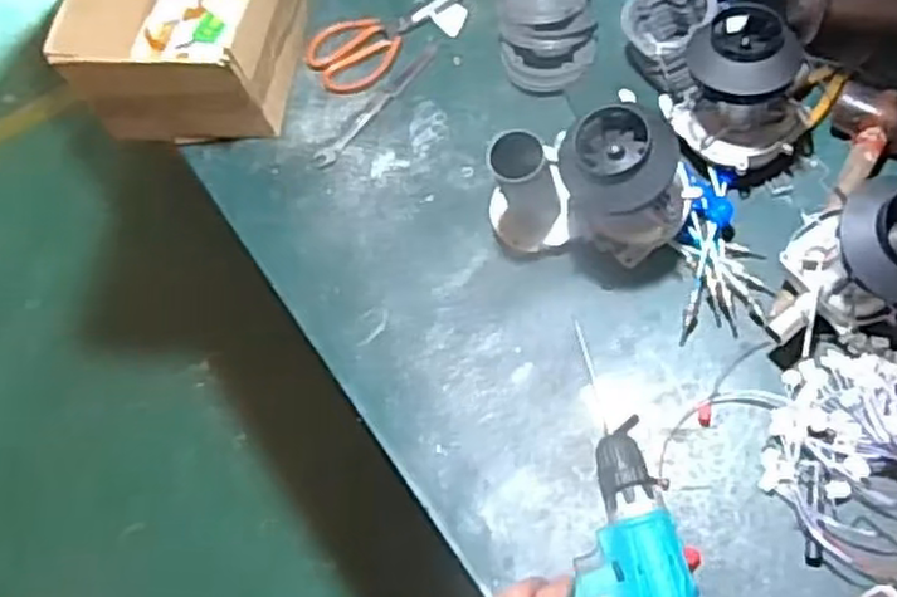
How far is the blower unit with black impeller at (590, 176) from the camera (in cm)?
87.5
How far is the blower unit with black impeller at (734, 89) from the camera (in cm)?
89.4
